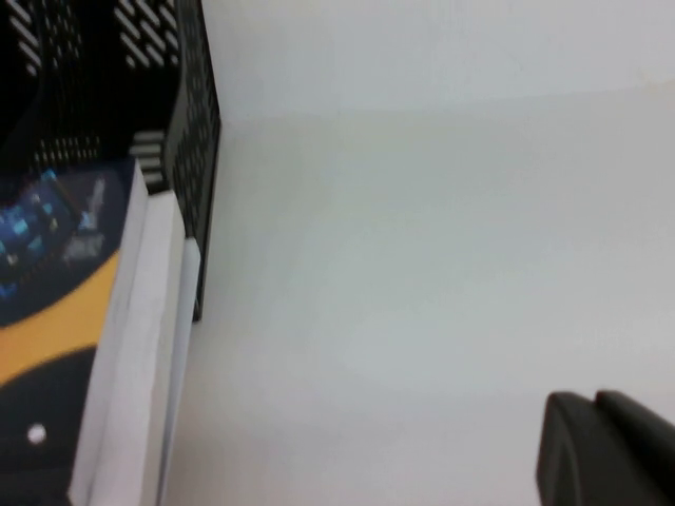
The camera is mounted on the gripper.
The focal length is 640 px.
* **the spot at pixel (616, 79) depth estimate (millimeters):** 584
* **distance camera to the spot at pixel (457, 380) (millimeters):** 349
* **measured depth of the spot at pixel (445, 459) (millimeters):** 312
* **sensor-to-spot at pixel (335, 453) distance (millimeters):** 315
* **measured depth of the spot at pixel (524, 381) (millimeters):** 347
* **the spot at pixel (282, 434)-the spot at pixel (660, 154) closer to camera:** spot at pixel (282, 434)
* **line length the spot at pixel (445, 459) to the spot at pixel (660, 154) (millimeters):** 343
